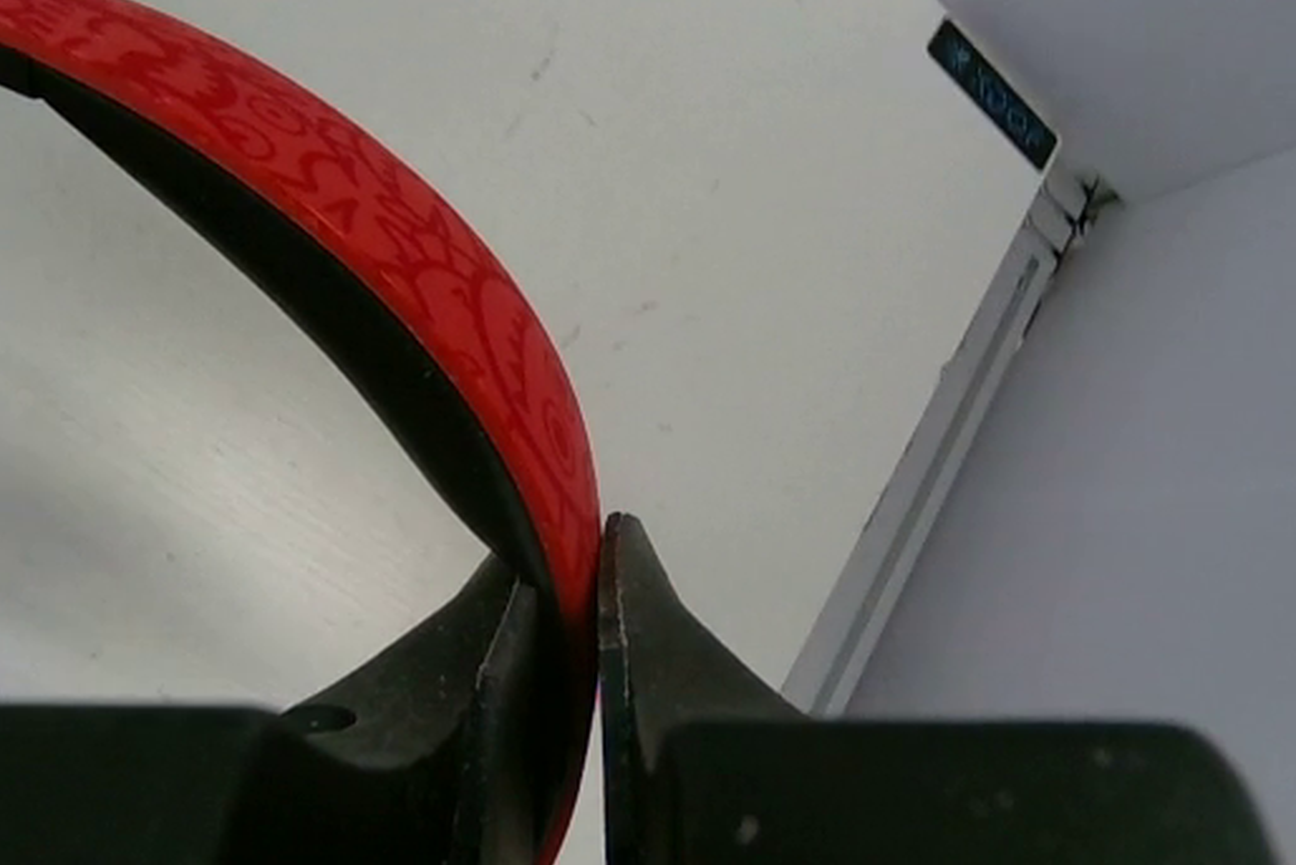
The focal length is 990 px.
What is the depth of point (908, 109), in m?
0.57
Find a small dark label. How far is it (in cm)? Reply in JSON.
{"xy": [954, 51], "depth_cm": 59.8}
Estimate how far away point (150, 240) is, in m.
0.39
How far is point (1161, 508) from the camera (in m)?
0.47
